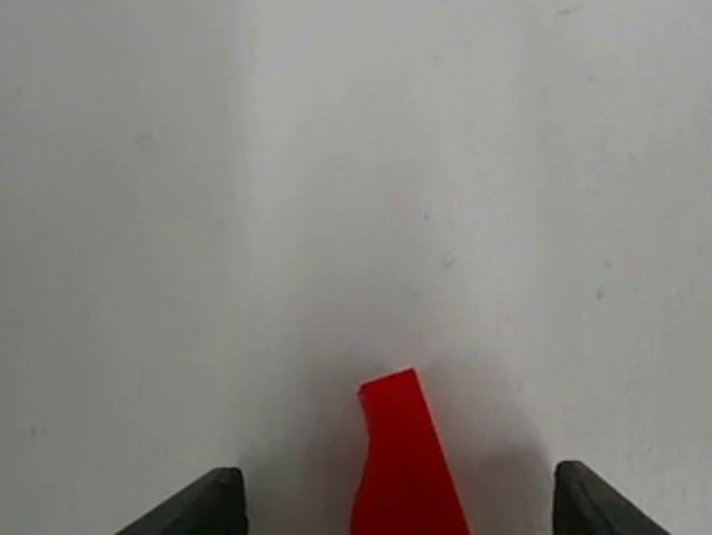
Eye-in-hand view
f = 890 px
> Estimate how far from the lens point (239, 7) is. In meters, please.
0.166 m.
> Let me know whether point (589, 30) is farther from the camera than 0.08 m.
Yes.
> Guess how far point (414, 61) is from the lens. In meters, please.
0.165 m.
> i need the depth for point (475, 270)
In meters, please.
0.158 m.
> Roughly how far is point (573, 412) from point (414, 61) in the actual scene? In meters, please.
0.069 m.
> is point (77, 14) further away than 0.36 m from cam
No.
